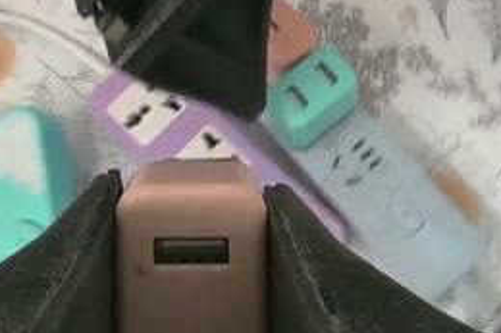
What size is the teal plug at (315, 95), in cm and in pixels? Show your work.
Actual size ≈ 4.7 cm
Endpoints: (274, 128), (351, 67)
Size in the image = √((351 − 274)² + (128 − 67)²) = 98 px
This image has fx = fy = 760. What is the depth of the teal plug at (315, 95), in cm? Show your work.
Depth = focal length × actual size / size in the image = 760 × 4.7 / 98 = 36.4 cm
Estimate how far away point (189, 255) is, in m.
0.126
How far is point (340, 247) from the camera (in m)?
0.105
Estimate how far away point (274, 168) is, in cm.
39.3
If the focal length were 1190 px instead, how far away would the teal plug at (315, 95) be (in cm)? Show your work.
Depth = focal length × actual size / size in the image = 1190 × 4.7 / 98 = 57.1 cm
